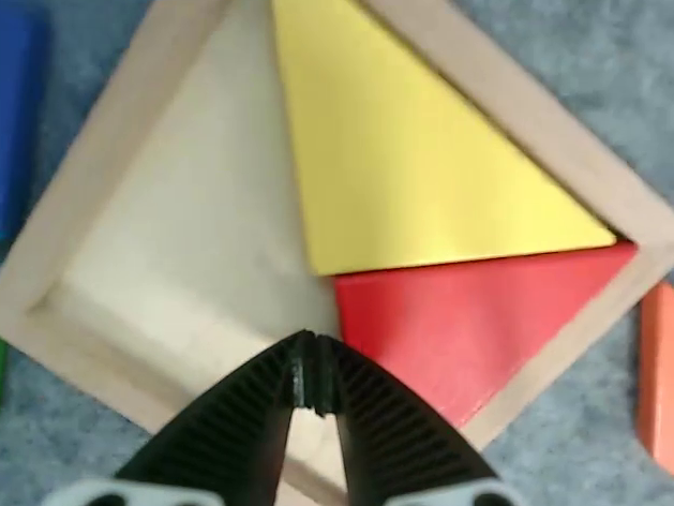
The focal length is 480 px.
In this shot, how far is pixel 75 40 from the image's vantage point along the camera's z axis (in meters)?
0.108

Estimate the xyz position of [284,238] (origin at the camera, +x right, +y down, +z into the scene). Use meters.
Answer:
(-0.013, -0.003, 0.117)

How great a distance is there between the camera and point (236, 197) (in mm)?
114

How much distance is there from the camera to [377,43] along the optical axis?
0.096m

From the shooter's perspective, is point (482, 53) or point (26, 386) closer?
point (482, 53)

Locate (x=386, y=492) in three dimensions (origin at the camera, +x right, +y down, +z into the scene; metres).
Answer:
(0.008, 0.039, 0.078)

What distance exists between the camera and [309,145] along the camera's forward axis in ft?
0.336

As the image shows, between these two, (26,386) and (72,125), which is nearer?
(72,125)

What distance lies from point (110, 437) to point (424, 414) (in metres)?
0.095

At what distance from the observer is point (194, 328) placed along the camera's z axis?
0.125 m

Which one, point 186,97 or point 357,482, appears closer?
point 357,482

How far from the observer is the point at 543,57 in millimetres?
105

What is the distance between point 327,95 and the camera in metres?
0.099

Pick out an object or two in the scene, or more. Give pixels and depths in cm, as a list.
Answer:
- yellow triangle (409, 158): 10.2 cm
- square wooden tray (100, 143): 10.6 cm

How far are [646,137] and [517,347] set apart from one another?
0.056 m

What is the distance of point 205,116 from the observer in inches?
4.30

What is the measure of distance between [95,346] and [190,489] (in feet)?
0.205

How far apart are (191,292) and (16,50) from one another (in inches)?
2.49
